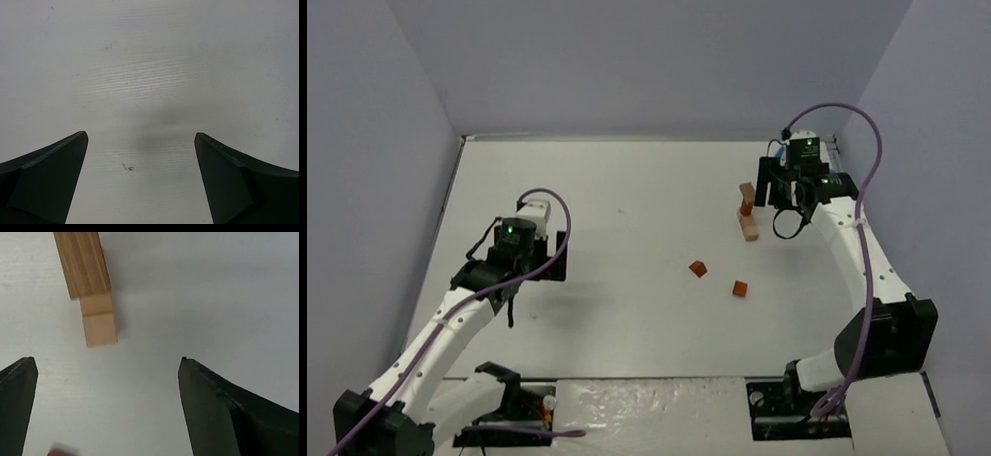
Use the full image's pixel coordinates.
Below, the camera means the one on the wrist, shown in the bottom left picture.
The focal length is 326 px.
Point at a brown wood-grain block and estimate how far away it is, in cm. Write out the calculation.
Location: (81, 252)
Endpoints: (60, 257), (101, 247)
Span in the image = √((101 − 60)² + (257 − 247)²) = 42 px
Real span ≈ 3.0 cm
Distance from the camera = focal length × real span ÷ span in the image = 326 × 3.0 ÷ 42 = 23.3 cm
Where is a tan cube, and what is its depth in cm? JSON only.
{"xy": [100, 321], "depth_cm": 30.4}
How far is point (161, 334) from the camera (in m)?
0.34
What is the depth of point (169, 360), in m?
0.34
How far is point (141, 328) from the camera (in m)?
0.34
